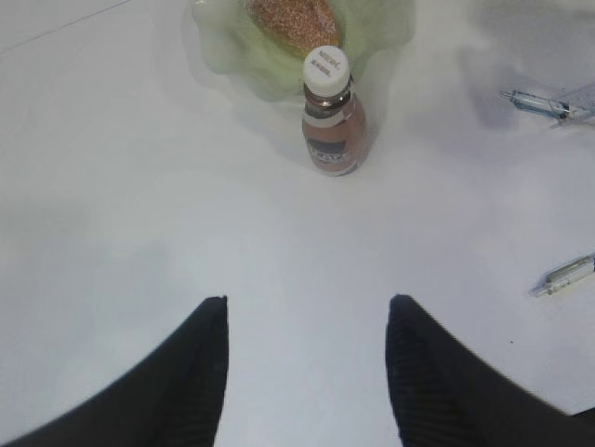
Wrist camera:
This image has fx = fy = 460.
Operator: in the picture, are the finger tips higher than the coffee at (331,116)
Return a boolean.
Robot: false
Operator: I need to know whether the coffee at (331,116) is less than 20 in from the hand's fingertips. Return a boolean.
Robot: true
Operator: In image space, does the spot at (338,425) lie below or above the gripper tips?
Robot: below
